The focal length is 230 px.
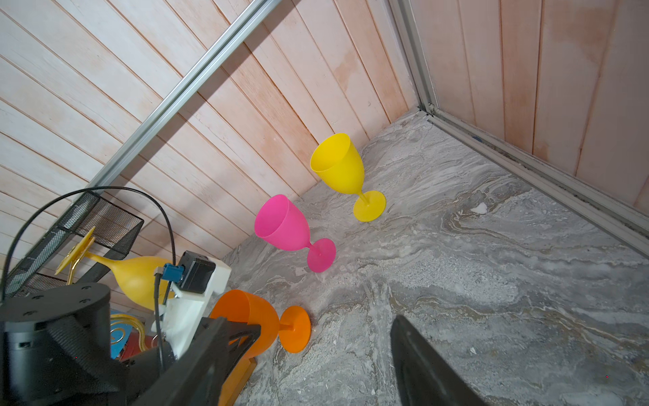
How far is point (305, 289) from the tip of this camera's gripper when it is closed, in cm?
40.8

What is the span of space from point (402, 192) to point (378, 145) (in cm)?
16.8

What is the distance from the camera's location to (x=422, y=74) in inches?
20.88

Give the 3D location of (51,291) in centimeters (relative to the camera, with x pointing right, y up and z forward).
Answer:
(-20.7, -7.0, 18.2)

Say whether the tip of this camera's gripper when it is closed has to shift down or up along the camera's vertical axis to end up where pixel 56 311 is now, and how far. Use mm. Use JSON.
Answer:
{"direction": "down", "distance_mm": 23}

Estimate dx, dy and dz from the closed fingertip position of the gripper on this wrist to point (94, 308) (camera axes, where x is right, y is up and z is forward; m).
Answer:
(-0.162, -0.027, 0.077)

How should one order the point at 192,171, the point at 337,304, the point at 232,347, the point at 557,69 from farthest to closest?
the point at 192,171
the point at 337,304
the point at 557,69
the point at 232,347

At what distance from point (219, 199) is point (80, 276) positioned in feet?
1.619

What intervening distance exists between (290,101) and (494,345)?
54.2cm

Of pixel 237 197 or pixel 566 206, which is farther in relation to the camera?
pixel 237 197

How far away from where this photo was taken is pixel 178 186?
610 mm

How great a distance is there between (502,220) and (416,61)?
0.369 meters

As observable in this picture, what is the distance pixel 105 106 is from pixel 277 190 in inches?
16.55

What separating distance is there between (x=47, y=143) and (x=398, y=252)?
763 mm

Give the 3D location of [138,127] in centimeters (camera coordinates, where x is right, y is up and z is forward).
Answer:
(-38.4, 15.2, 51.1)

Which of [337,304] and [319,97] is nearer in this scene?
[337,304]

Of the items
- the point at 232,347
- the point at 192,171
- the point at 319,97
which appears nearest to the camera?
the point at 232,347

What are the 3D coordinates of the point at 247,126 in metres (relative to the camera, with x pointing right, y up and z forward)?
(-0.151, 0.168, 0.558)

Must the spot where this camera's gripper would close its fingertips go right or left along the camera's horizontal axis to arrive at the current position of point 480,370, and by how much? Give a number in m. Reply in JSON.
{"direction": "right", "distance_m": 0.206}

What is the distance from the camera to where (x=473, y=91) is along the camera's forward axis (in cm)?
44.0

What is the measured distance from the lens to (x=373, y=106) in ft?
1.928

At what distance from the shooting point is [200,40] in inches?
17.55

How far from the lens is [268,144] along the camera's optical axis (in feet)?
1.950

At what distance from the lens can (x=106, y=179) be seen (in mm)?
514

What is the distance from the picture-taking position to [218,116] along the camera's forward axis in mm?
532

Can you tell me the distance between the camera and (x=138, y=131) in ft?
1.548

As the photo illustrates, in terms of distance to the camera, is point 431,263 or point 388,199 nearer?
point 431,263
